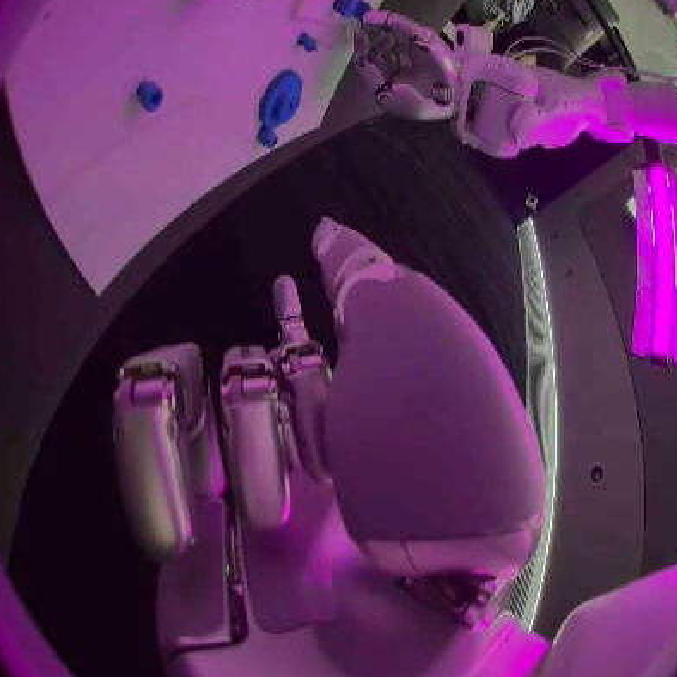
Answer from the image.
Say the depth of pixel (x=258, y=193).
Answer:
350 millimeters
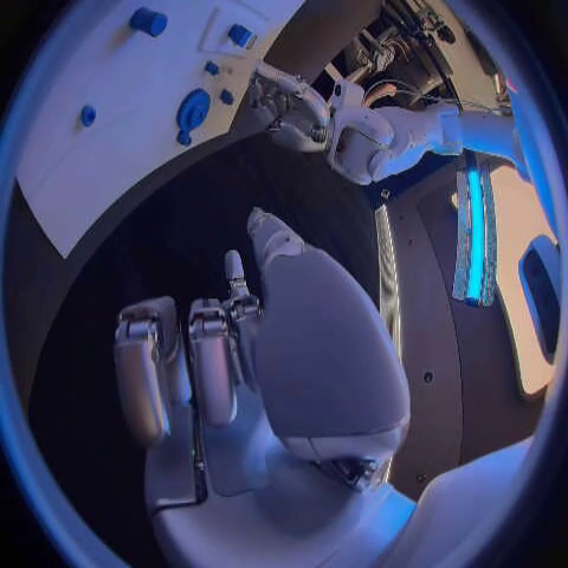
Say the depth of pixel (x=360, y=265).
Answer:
1443 millimeters
